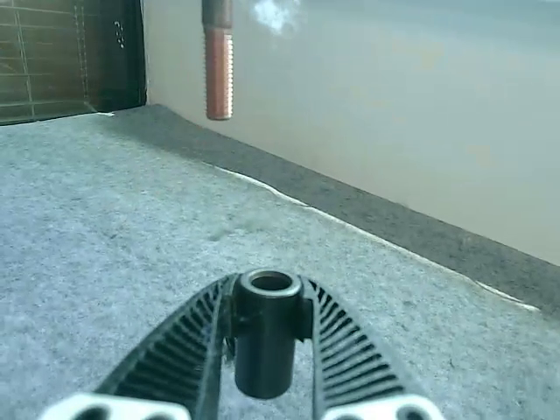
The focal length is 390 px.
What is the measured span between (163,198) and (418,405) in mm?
414

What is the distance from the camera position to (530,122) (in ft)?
1.295

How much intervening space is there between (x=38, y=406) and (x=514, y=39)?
48.0cm

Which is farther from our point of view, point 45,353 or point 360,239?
point 360,239

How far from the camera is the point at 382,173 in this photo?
510 mm

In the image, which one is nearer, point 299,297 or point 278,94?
point 299,297

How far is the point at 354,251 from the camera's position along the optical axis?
39.8 cm

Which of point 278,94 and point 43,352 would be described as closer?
point 43,352

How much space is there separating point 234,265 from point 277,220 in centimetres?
9.8

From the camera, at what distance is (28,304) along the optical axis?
28.7cm

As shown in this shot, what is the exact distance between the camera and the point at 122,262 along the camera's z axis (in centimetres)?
34.0

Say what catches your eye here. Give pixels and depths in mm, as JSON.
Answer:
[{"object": "sleeve", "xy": [264, 336], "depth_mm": 106}]

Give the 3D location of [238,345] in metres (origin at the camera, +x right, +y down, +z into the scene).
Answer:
(-0.015, 0.038, 0.112)

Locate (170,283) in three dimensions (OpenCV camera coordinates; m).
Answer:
(-0.098, 0.060, 0.324)

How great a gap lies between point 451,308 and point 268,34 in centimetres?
42.4

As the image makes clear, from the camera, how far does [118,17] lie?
0.652 metres

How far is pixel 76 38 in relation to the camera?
0.624m

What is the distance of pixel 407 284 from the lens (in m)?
0.360
